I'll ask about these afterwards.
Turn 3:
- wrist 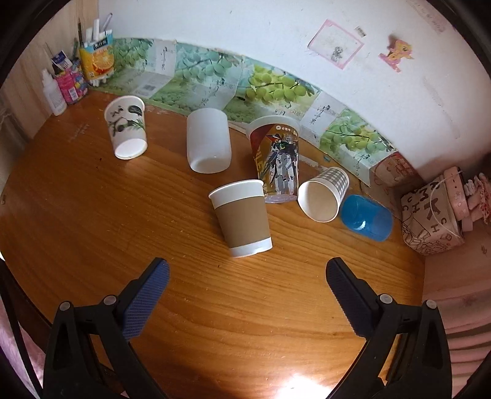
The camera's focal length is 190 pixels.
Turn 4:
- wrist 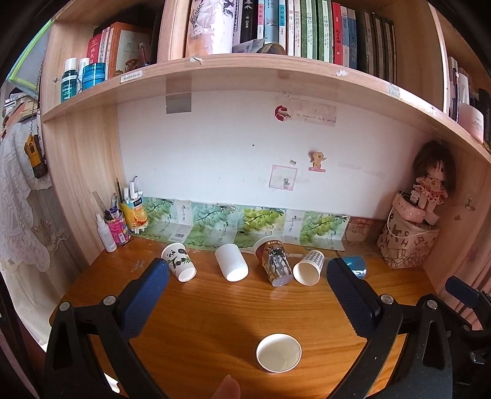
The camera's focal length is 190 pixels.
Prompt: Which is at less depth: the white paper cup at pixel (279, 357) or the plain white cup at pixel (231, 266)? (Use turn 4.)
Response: white paper cup

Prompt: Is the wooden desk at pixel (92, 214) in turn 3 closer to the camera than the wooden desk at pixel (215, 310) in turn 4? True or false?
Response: true

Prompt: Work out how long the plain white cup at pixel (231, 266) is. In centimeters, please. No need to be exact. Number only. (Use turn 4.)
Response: 10

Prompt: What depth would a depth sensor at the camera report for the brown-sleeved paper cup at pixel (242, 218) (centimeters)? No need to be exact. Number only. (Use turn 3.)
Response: 21

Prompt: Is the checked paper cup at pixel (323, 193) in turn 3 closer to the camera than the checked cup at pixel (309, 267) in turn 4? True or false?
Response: true

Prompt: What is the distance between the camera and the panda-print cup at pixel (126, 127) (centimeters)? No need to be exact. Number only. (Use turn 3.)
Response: 21

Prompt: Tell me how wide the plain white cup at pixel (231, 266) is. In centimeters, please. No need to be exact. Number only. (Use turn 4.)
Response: 6

